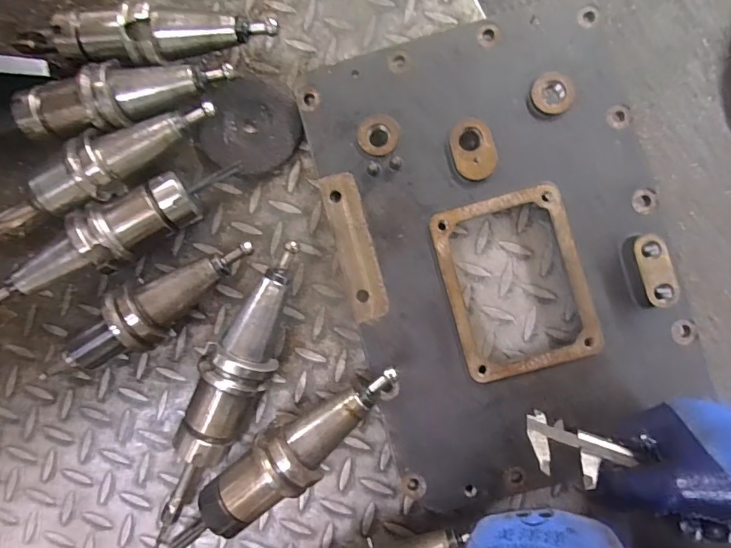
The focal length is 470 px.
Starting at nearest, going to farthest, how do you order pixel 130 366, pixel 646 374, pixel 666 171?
pixel 646 374
pixel 130 366
pixel 666 171

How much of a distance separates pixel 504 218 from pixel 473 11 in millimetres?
190

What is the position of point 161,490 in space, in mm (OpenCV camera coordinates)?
(-186, 198, 426)

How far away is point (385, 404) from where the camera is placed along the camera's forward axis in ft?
1.31

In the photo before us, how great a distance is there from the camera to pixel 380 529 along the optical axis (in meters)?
0.41

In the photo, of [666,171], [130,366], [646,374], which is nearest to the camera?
[646,374]

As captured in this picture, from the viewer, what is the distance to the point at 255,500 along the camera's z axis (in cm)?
37.2

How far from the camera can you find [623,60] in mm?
744

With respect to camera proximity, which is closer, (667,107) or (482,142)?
(482,142)

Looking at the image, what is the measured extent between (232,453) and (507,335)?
0.874ft

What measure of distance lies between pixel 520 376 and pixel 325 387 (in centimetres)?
16.9

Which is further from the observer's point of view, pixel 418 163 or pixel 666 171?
pixel 666 171

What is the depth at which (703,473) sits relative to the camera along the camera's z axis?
0.28 m

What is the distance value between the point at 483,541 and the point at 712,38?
845mm

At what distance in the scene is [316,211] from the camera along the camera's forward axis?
0.42 metres

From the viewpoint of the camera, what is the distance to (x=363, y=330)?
39.5 centimetres

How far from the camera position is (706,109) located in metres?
0.73

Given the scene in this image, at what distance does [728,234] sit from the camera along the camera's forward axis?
727mm

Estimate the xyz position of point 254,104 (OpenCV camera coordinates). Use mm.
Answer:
(-102, -156, 429)

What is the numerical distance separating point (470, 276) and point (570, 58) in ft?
0.67

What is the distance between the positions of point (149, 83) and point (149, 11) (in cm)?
5.8

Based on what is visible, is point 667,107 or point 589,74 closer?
point 589,74

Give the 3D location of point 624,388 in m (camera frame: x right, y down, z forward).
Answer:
(0.213, 0.094, 0.384)
